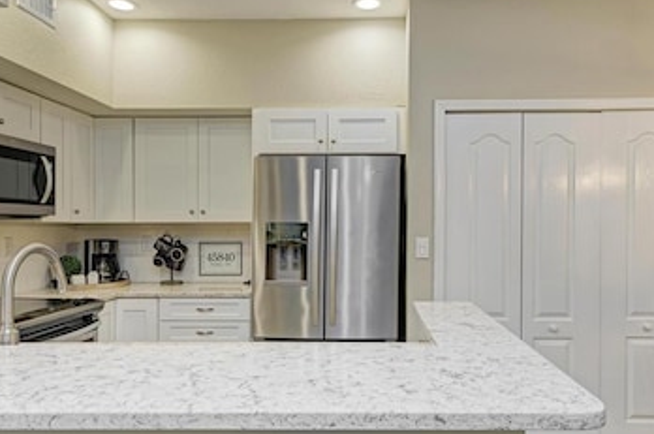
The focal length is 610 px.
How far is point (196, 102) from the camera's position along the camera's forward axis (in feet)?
12.8

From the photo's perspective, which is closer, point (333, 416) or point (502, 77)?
point (333, 416)

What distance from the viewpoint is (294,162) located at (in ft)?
11.8

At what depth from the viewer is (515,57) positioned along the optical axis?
3.33 metres

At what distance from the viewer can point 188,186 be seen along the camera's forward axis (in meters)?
4.07

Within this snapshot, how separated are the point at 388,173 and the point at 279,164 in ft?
2.13

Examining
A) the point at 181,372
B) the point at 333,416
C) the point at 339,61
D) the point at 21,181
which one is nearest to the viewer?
the point at 333,416

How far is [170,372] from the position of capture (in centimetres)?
116

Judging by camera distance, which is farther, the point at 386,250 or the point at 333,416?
the point at 386,250

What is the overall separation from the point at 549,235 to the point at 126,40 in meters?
2.85

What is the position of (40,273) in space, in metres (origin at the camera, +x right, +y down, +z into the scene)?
(-1.80, 0.36, 3.93)

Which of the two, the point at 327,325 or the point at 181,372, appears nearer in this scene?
the point at 181,372

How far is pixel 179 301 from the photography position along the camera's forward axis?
148 inches

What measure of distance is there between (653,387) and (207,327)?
2.59 m

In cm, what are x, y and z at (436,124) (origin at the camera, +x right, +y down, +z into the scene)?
(62, -51, 335)

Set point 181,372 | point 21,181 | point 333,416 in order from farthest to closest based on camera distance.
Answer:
point 21,181 > point 181,372 > point 333,416

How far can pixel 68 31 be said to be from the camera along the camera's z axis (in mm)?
3330

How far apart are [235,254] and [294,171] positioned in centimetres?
104

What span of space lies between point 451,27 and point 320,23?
35.3 inches

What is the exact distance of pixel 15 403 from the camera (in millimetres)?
986

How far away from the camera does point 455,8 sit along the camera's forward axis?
336 centimetres

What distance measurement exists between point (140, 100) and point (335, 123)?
1.25m

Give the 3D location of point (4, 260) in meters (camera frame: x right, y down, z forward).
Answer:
(-1.86, 0.25, 3.63)
